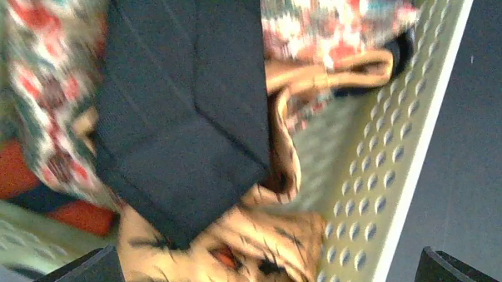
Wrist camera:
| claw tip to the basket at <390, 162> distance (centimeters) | 11 |
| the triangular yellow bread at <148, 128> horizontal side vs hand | not in frame |
